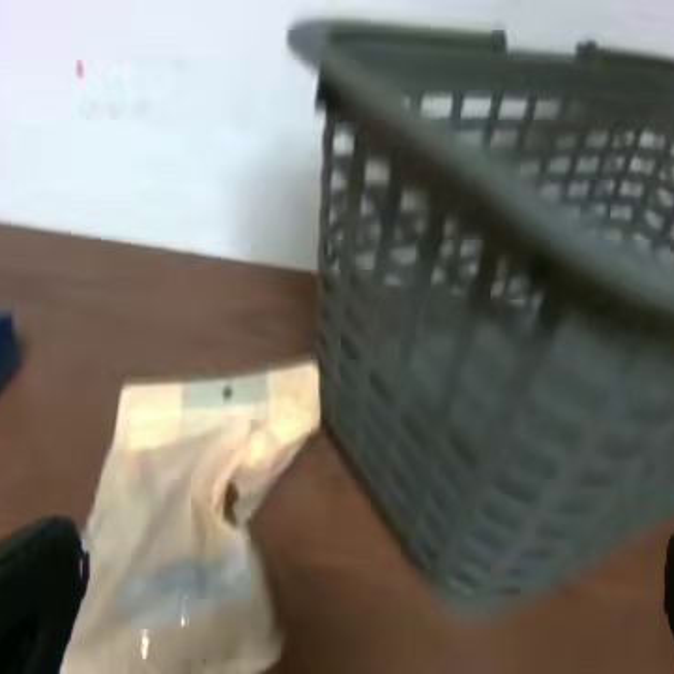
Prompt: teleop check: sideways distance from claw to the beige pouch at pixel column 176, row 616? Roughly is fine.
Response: 4 inches left.

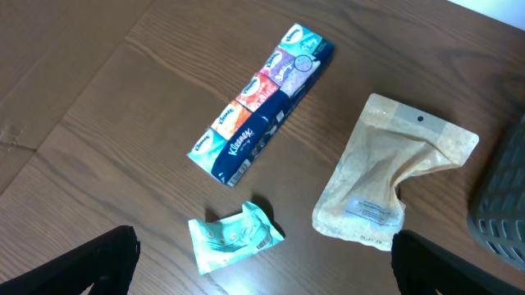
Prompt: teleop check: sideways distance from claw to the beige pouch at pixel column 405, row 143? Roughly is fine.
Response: 8 inches right.

